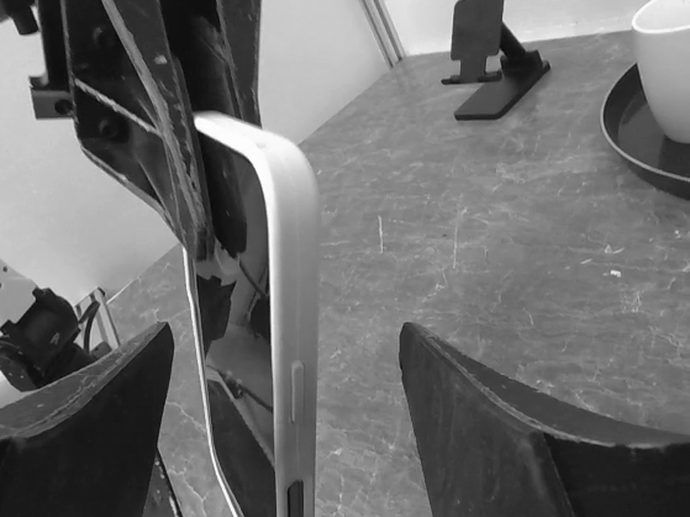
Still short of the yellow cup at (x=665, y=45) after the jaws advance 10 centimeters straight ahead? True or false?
True.
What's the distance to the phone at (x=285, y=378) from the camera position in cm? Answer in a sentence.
The phone at (x=285, y=378) is at a depth of 10.8 centimeters.
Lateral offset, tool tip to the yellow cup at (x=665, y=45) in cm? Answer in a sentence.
The horizontal offset in the image from the tool tip to the yellow cup at (x=665, y=45) is 26.8 centimeters to the right.
